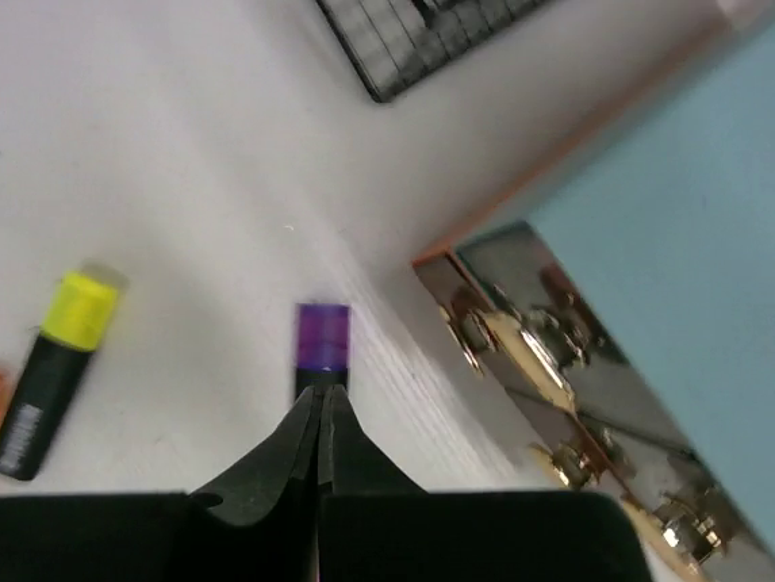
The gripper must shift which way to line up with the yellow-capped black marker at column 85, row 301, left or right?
Going by the photo, left.
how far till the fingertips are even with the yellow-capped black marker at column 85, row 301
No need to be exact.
9cm in the pointing direction.
